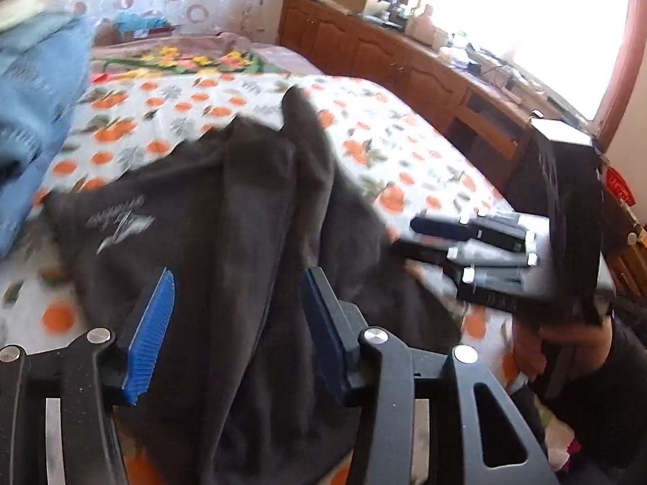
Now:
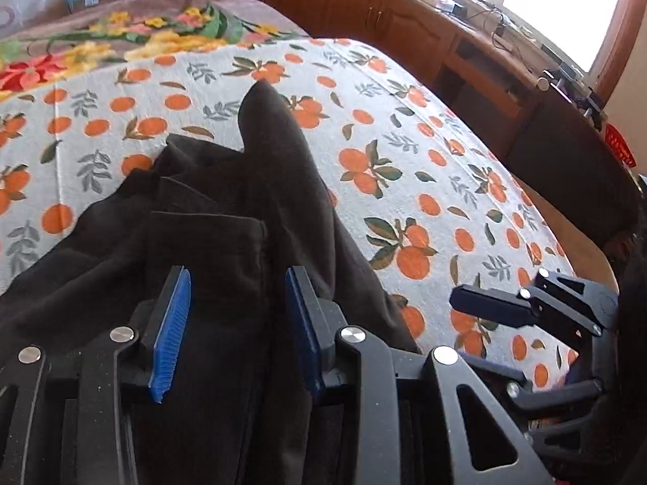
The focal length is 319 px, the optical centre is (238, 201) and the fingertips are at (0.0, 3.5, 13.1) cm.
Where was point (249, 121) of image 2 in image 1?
[288, 108]
